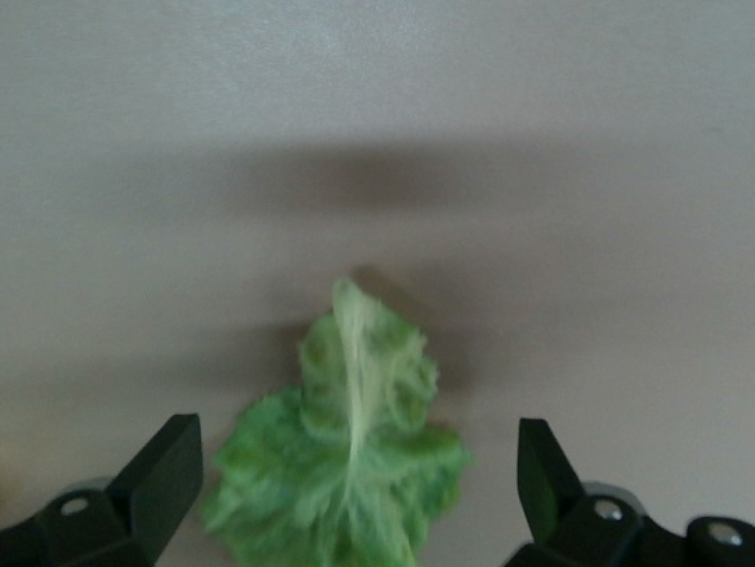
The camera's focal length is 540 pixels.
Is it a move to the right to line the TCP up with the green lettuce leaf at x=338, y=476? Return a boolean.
false
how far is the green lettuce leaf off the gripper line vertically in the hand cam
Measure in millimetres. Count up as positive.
-58
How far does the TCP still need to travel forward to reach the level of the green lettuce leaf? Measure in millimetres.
72
